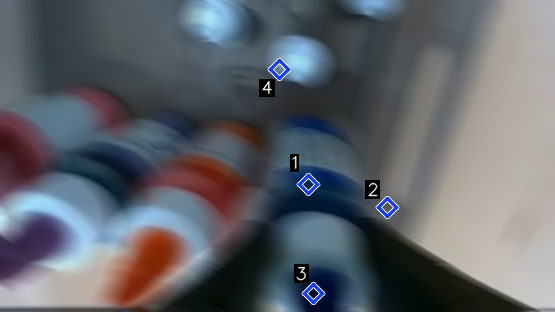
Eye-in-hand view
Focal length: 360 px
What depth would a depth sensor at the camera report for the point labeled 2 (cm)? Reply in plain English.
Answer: The depth is 20.3 centimetres.
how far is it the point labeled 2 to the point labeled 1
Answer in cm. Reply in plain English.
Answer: 11.1 centimetres or so.
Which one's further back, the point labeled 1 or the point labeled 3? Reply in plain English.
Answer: The point labeled 1 is deeper.
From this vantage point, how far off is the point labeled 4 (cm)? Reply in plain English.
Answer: Around 18.5 centimetres.
